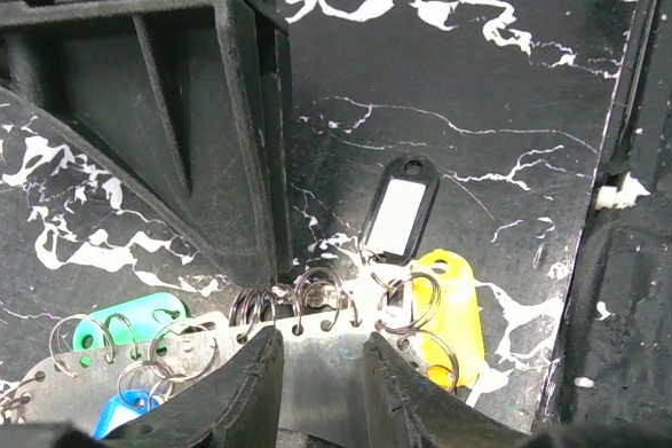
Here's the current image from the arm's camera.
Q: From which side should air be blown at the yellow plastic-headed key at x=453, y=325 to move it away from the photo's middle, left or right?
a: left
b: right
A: a: left
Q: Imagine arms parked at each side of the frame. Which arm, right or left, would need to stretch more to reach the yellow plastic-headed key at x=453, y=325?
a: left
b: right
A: a: left
